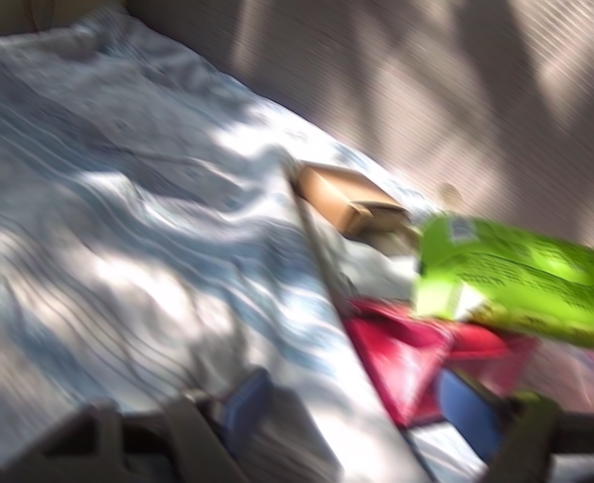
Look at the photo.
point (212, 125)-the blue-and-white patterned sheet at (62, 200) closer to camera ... the blue-and-white patterned sheet at (62, 200)
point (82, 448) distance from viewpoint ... 77mm
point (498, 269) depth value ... 176mm
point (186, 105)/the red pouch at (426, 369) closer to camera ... the red pouch at (426, 369)
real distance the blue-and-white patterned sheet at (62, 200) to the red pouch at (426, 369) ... 185mm
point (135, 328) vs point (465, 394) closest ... point (465, 394)
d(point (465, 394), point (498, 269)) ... 82mm
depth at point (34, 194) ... 184mm
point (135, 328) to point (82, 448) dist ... 77mm
